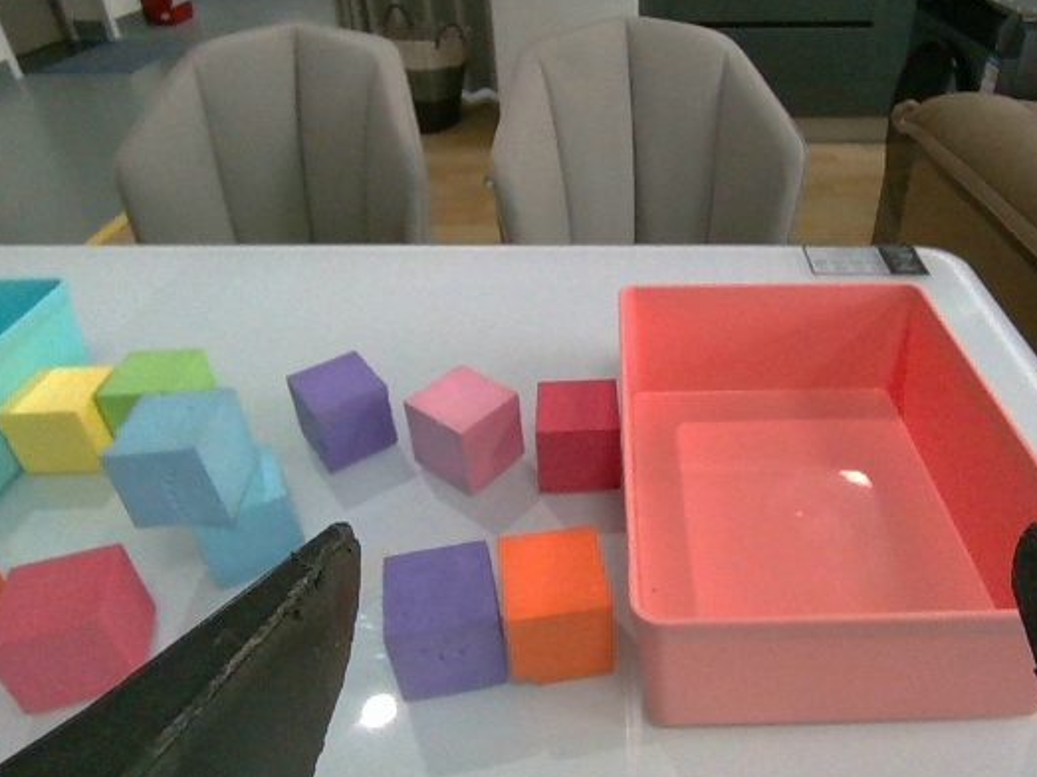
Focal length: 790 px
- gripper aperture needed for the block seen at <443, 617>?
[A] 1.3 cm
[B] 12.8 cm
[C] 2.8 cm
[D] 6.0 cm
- D
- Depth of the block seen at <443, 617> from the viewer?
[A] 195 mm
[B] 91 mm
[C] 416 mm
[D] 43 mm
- C
